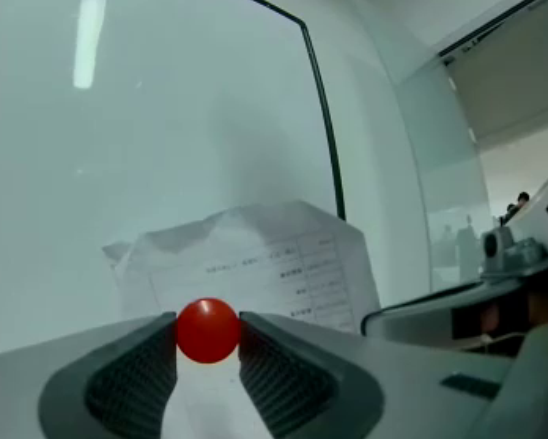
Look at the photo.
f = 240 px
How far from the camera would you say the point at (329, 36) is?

roughly 529 millimetres

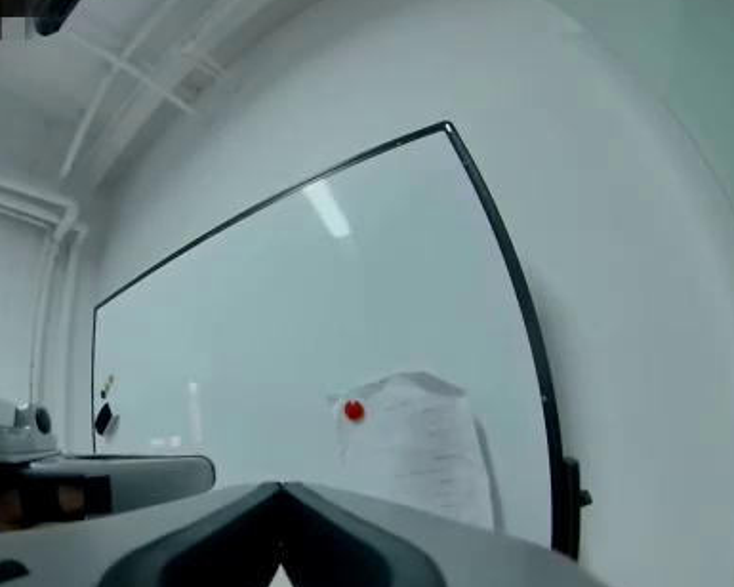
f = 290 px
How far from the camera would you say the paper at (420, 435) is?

roughly 377 millimetres

